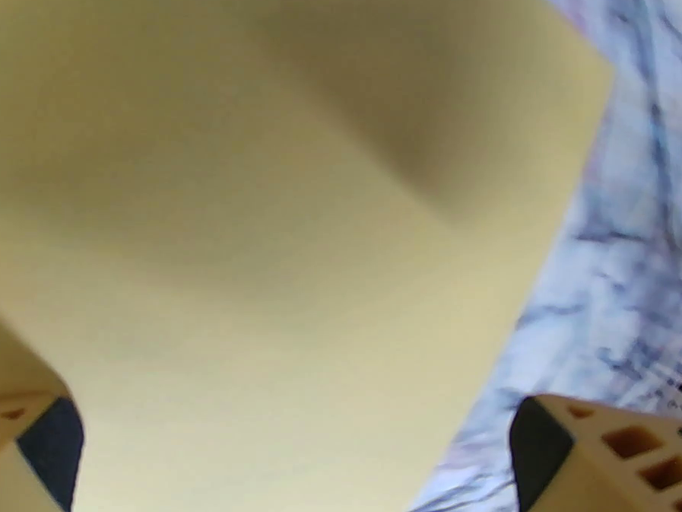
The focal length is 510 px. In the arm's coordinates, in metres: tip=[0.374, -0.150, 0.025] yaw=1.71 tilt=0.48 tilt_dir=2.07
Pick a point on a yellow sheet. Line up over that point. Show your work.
Yellow sheet: pixel (248, 140)
Spot straight below the gripper: (235, 367)
Error right in the picture ≈ 0.003 m
Error up in the picture ≈ 0.051 m
Picture right, in the arm's axes = (cos(yaw), sin(yaw)) = (cos(1.71), sin(1.71)) = (-0.139, 0.990)
Picture up, in the arm's axes = (-sin(yaw), cos(yaw)) = (-0.990, -0.139)
Move = error right * picture right + error up * picture up = 0.003 * (-0.139, 0.990) + 0.051 * (-0.990, -0.139) = (-0.051, -0.004) m
New position = tip + move = (0.374, -0.150) + (-0.051, -0.004) = (0.323, -0.154) m
Distance to move = sqrt((-0.051)^2 + (-0.004)^2) = 0.051 m
Lined up before moving (within 0.02 m)? 0.051 >= 0.02, so no
